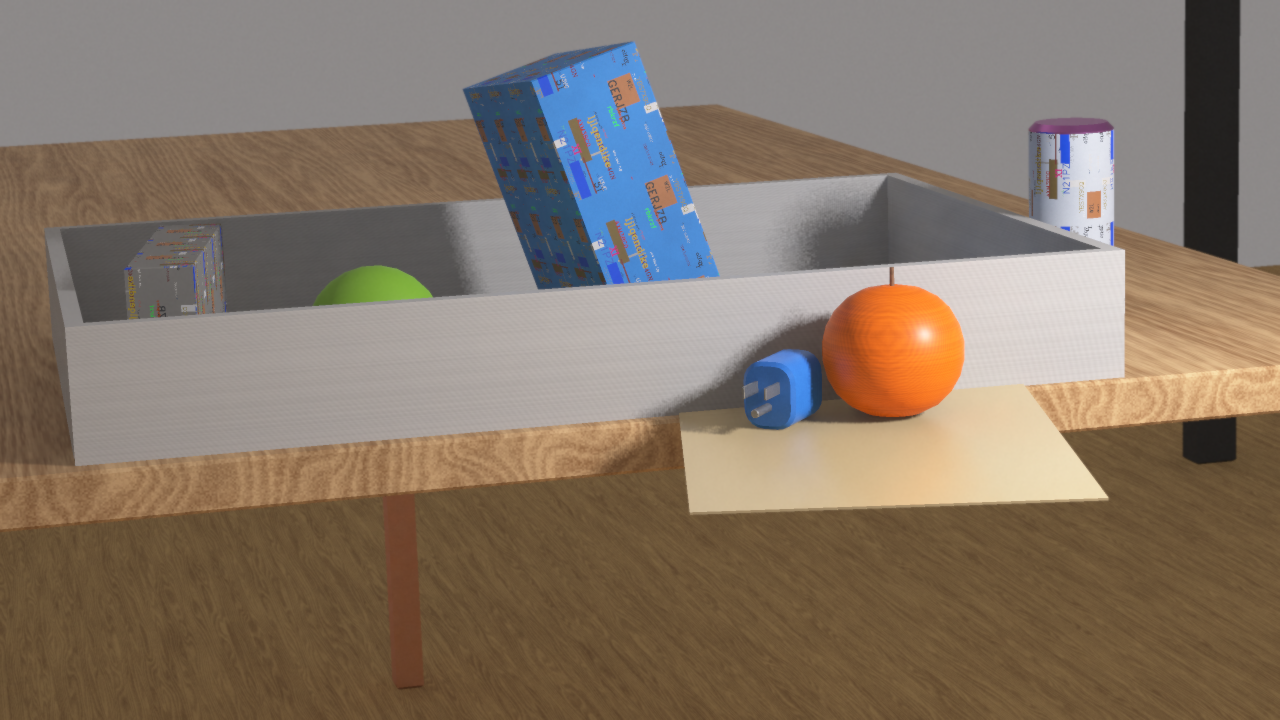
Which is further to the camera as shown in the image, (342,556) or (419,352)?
(342,556)

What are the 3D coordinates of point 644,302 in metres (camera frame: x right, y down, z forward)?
(0.002, -0.032, 1.488)

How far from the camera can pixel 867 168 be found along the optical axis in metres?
2.568

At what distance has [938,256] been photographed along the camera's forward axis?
1830 mm

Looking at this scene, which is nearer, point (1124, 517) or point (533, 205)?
point (533, 205)

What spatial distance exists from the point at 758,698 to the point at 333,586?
87.2 centimetres

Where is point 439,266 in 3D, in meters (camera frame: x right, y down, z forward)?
(-0.138, -0.065, 1.855)

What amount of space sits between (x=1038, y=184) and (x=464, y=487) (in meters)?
0.441

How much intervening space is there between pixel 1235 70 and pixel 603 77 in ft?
10.666

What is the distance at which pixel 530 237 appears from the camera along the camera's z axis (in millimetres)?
1695

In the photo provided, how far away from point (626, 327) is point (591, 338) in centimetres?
2.1

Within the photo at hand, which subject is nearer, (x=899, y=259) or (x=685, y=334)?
(x=685, y=334)

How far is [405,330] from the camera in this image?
4.784 ft

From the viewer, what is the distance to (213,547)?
14.344 feet

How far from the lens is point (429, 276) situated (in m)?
1.854

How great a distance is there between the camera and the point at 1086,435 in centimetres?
495.9

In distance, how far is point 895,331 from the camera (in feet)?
4.714
